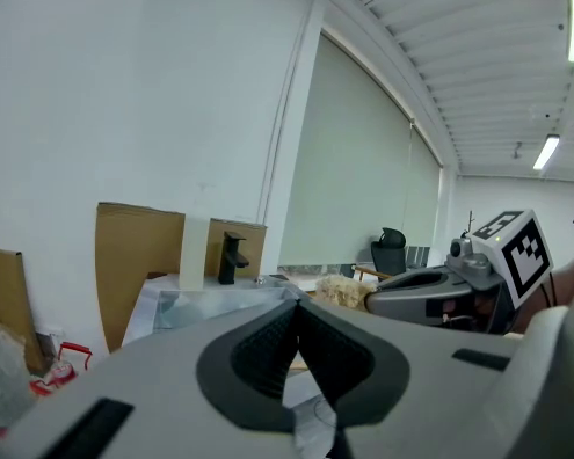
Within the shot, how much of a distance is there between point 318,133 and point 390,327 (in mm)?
1161

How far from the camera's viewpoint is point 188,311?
1.519ft

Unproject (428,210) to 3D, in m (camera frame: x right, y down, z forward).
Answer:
(2.298, -0.279, 2.353)

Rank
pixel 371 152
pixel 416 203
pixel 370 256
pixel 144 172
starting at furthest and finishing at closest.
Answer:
pixel 416 203, pixel 370 256, pixel 371 152, pixel 144 172

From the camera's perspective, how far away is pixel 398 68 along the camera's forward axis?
3.539 feet

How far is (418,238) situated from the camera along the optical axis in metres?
2.207

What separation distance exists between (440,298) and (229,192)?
2.187ft

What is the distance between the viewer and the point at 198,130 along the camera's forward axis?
0.543 metres

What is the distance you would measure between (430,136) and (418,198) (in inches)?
39.79

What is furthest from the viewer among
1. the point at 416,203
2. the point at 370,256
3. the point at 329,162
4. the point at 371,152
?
the point at 416,203

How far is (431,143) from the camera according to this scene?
2035mm

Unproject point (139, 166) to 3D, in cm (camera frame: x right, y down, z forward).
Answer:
(-49.3, -20.1, 46.3)

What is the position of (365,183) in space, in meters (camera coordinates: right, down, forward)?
(0.653, -0.375, 1.333)

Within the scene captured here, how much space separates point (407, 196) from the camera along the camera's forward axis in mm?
1815

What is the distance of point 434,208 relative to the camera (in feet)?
8.314

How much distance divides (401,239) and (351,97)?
1304mm

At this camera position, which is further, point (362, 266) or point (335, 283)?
point (362, 266)

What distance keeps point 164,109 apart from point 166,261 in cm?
53.3

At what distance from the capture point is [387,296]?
5.91 inches

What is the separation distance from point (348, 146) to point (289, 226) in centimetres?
75.7

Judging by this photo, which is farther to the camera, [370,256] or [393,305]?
[370,256]

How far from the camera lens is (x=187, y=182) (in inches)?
21.99

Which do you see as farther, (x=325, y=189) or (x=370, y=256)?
(x=370, y=256)
